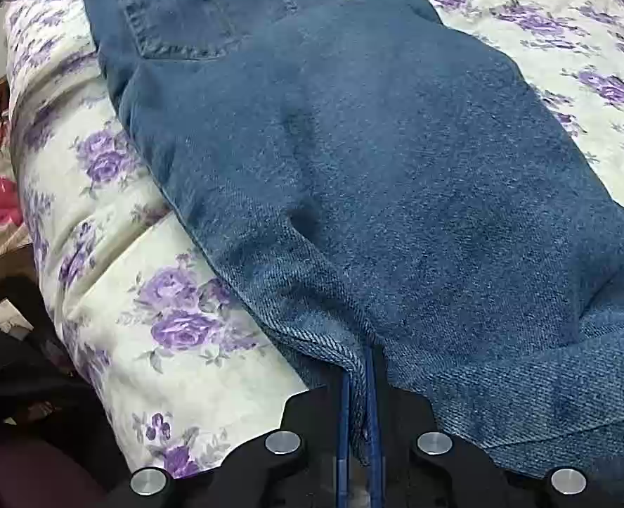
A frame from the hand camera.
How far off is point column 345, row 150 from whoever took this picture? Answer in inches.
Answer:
5.6 inches, roughly.
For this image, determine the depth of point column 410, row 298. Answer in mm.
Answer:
It's 121 millimeters away.
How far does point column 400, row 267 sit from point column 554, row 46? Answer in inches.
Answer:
About 10.5 inches.
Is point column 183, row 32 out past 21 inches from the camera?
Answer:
no
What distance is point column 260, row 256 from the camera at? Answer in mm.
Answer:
Close to 136 millimeters.
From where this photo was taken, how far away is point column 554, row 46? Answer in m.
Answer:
Depth: 0.265 meters.
